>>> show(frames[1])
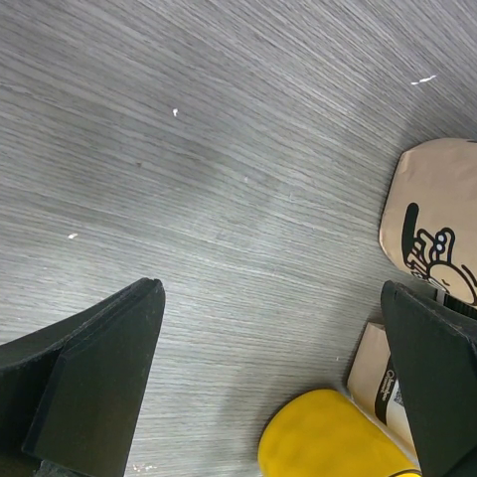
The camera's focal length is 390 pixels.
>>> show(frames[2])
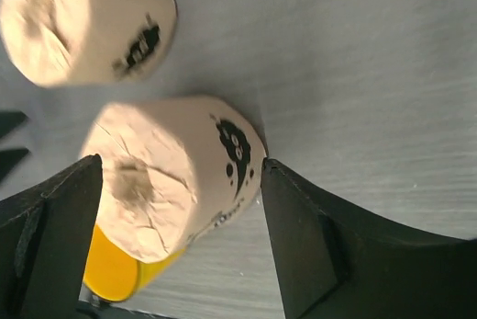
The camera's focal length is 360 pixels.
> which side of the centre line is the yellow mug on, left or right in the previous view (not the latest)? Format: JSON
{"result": "right"}
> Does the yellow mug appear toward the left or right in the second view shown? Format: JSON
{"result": "left"}
